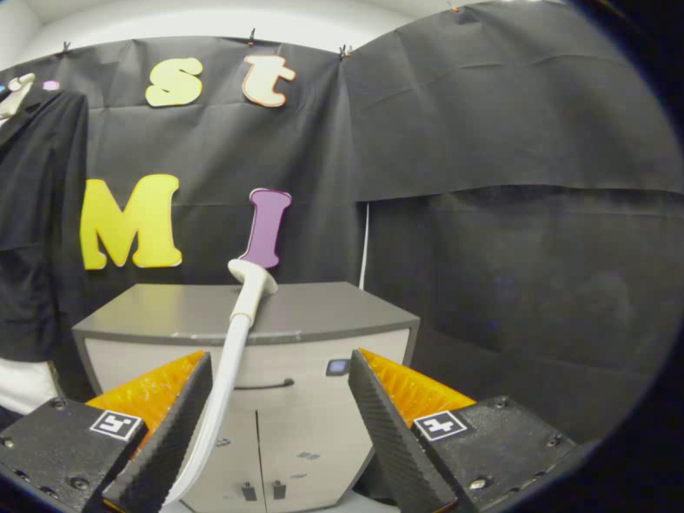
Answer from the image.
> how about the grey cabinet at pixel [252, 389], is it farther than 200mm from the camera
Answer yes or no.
yes
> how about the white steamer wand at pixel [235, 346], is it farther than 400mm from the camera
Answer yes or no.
no
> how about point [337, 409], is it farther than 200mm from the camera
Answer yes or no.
yes
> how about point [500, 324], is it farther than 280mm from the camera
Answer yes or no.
yes
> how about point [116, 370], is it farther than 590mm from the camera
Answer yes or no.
no
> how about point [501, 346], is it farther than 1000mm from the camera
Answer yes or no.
no
